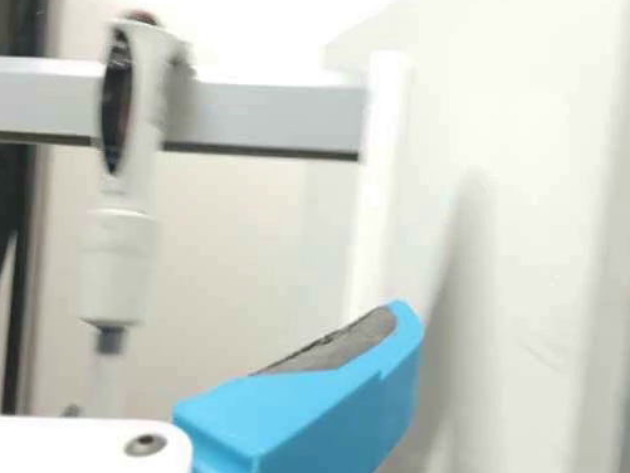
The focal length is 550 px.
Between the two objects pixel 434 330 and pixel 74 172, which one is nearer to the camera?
pixel 434 330

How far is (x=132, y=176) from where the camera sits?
289 millimetres

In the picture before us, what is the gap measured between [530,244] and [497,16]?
0.139 meters

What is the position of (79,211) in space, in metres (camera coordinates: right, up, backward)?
(-0.407, 0.042, -0.964)

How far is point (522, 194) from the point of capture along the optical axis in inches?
11.32

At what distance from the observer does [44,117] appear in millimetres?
332

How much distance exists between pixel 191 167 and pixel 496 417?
819 mm

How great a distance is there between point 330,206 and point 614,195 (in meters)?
0.291

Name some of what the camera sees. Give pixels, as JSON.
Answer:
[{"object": "round screw", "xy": [146, 443]}]

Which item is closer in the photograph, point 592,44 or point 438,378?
point 592,44

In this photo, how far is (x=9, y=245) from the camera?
0.976 metres

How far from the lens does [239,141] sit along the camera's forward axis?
0.310 m

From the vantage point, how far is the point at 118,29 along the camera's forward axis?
29.2 cm

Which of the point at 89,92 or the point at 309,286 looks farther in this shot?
the point at 309,286

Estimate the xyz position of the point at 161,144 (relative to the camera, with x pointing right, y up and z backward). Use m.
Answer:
(-0.088, 0.053, -0.319)

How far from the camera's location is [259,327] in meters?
0.974

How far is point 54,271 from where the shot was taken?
3.174ft

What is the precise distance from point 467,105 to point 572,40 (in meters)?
0.077
